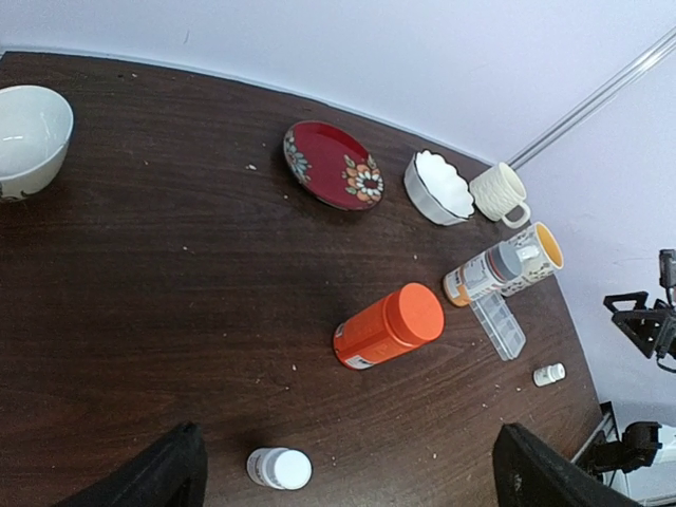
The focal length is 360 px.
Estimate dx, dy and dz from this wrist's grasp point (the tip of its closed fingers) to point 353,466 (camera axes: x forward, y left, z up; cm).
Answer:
(21.0, -0.5, -14.0)

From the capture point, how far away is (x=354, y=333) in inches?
12.89

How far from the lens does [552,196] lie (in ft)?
2.790

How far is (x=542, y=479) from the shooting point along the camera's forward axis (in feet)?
0.212

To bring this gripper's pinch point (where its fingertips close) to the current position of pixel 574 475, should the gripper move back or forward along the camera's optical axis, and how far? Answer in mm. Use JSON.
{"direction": "back", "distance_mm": 34}

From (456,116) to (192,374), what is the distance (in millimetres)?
714

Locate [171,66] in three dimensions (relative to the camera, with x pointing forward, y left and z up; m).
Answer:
(0.426, 0.259, 0.293)

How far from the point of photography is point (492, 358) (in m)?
0.495

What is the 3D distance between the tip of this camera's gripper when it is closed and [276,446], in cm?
21.8

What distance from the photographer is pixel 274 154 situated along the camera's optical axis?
0.437m

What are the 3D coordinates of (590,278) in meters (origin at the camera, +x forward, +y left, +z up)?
(0.760, -0.619, -0.036)

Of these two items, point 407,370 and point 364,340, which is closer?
point 364,340

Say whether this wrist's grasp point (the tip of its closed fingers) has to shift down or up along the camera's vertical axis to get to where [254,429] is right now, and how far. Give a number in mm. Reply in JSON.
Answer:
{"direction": "down", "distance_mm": 87}

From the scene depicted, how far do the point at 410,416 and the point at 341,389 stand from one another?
0.092 metres

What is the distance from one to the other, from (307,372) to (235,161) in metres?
0.255

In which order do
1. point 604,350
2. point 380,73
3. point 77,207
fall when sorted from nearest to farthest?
point 77,207 < point 380,73 < point 604,350

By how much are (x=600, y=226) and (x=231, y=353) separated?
0.883 meters

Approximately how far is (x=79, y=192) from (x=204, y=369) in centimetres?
20.8

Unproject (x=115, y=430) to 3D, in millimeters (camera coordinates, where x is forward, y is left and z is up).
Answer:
(210, 175, -126)

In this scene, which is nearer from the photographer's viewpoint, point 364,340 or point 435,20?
point 364,340

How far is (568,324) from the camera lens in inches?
28.29

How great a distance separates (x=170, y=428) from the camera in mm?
235

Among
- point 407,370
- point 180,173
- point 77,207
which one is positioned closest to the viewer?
point 77,207

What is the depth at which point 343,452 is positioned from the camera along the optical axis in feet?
1.001

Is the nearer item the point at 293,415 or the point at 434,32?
the point at 293,415

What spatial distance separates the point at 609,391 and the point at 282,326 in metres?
0.849

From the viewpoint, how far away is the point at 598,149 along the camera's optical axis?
0.735 metres
